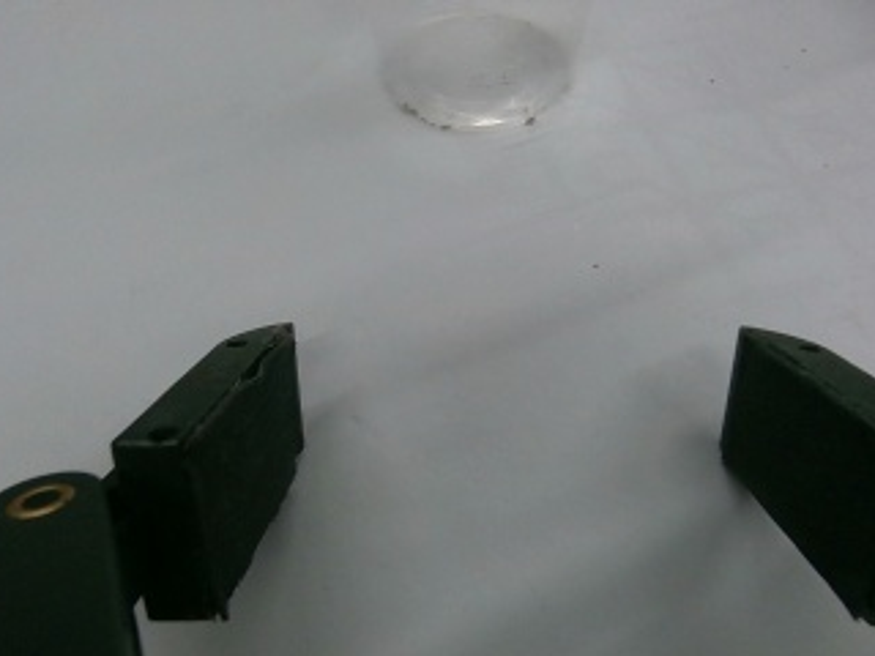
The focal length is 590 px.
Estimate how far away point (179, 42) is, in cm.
15.7
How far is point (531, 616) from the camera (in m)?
0.091
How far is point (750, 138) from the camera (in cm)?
14.0
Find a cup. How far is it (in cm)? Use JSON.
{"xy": [477, 53], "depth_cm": 15.4}
